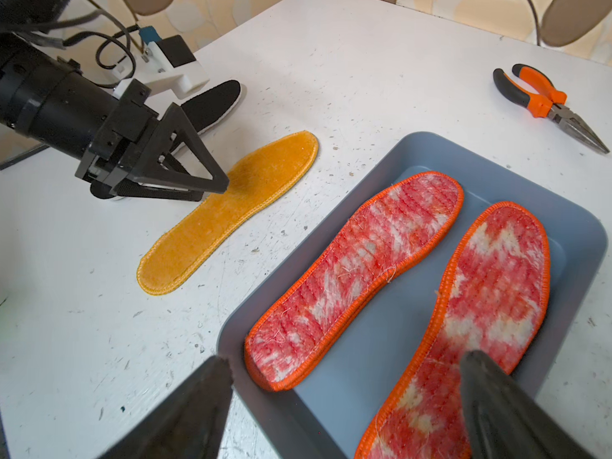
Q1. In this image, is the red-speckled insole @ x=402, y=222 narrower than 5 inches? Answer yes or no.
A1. Yes

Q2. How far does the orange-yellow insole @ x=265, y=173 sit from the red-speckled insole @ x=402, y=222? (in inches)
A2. 6.8

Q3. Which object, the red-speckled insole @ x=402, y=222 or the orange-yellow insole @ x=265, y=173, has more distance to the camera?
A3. orange-yellow insole

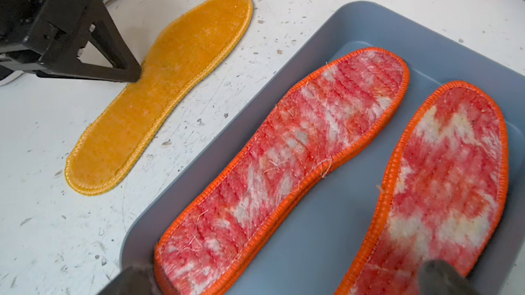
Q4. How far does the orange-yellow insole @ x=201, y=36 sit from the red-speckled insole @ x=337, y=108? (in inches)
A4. 6.5

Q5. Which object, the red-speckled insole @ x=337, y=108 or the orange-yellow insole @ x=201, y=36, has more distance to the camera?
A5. orange-yellow insole

